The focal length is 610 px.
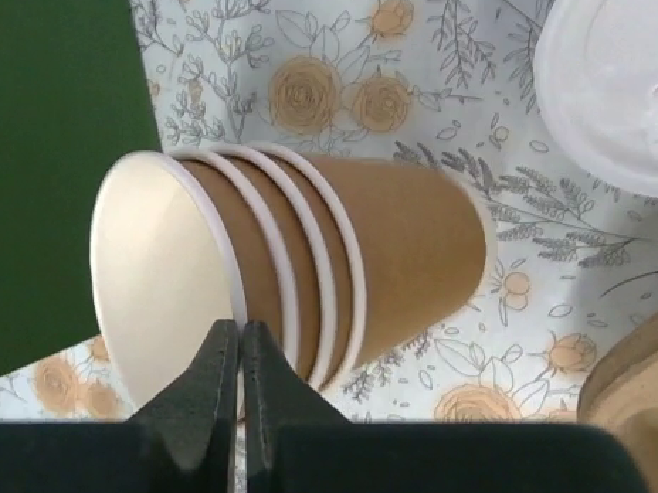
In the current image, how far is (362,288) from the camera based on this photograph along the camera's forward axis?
17.7cm

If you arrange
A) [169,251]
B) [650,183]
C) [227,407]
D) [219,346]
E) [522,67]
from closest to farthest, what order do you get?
[227,407] < [219,346] < [169,251] < [650,183] < [522,67]

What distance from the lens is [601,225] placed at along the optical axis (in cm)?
27.2

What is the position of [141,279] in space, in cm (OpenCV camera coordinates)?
(-6.1, 1.1, 19.2)

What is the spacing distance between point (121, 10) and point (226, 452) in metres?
0.324

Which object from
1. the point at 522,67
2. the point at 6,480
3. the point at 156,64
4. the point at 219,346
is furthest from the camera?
the point at 156,64

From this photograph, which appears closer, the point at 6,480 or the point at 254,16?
the point at 6,480

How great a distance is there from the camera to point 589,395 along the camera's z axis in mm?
223

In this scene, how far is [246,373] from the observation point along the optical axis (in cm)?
11.1

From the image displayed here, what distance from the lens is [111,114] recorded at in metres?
0.310

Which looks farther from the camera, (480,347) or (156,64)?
(156,64)

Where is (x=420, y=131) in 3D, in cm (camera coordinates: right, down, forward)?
(4.2, -5.4, 29.3)

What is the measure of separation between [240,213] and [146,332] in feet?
0.217

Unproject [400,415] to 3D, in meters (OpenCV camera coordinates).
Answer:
(0.035, 0.087, 0.318)

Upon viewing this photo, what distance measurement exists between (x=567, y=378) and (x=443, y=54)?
6.16 inches

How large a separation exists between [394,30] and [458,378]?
0.553ft

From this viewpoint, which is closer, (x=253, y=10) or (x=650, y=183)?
(x=650, y=183)

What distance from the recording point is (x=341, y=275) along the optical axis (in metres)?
0.171

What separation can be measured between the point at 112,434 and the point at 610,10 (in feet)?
0.779

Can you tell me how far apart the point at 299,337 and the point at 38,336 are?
0.474 ft

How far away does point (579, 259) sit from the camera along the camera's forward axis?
278mm

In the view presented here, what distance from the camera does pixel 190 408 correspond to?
8.7 centimetres

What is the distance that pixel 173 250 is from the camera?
19.3 cm
